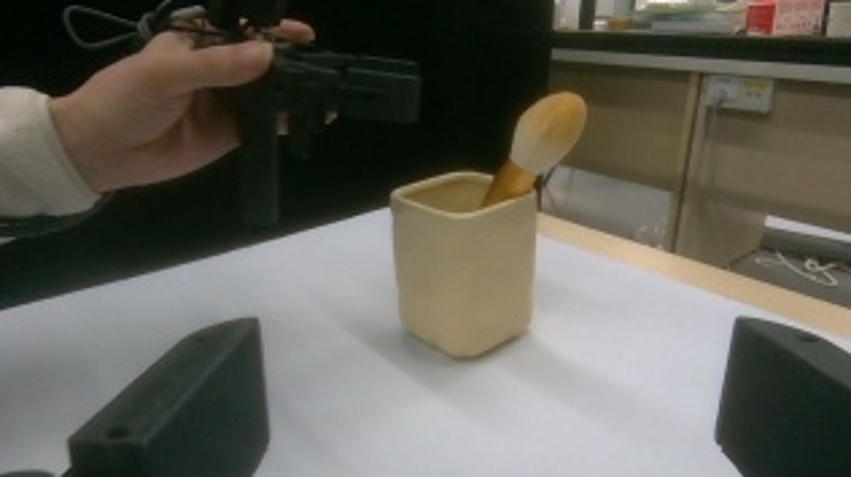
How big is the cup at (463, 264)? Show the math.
Physical span ≈ 14.0 cm
Edge pixels: (463, 173), (463, 357)
Apparent span = 357 − 173 = 184 px
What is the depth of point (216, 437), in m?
0.082
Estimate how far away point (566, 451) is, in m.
0.332
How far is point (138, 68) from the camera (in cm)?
30.9
